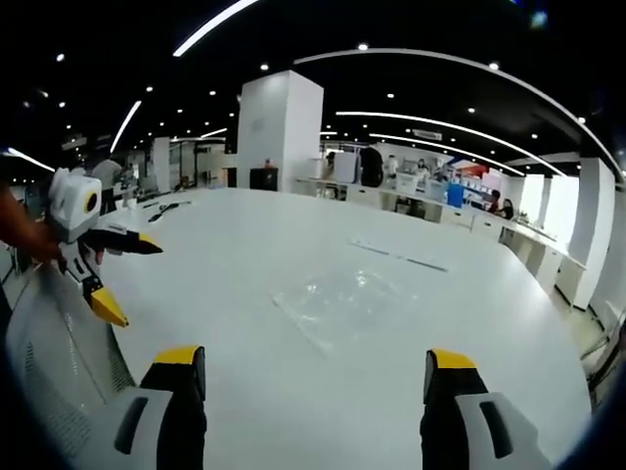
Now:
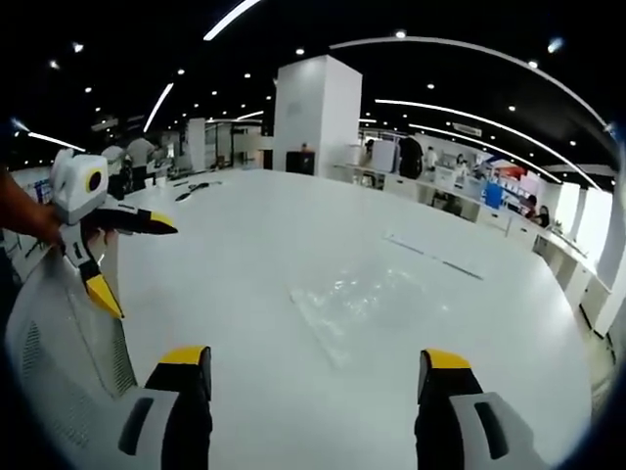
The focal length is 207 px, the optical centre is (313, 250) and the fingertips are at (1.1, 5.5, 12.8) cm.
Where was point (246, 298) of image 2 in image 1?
[232, 304]
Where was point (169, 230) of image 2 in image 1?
[155, 250]
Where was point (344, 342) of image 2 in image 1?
[329, 335]
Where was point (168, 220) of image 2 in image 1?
[153, 240]
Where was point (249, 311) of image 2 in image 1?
[237, 316]
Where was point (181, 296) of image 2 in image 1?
[171, 307]
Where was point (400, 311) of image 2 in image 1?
[375, 306]
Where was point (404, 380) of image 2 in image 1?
[391, 367]
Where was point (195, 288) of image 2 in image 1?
[183, 300]
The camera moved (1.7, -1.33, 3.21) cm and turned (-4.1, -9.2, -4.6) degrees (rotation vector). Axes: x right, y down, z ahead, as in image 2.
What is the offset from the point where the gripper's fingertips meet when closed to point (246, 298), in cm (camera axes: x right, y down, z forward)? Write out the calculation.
Match in image 1: (232, 304)
Lens distortion: too large to triangulate
Estimated depth ≈ 29.3 cm
Right of the camera ≈ -9.9 cm
Down from the camera ≈ 7.1 cm
Offset = (right, down, depth) - fingertips = (-9.9, 7.1, 29.3) - (1.1, 5.5, 12.8) = (-11.0, 1.6, 16.5) cm
Between the fingers? no
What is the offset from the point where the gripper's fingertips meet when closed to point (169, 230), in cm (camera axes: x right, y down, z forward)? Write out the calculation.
Match in image 1: (155, 250)
Lens distortion: too large to triangulate
Estimated depth ≈ 25.0 cm
Right of the camera ≈ -21.1 cm
Down from the camera ≈ -2.9 cm
Offset = (right, down, depth) - fingertips = (-21.1, -2.9, 25.0) - (1.1, 5.5, 12.8) = (-22.2, -8.4, 12.2) cm
Between the fingers? no
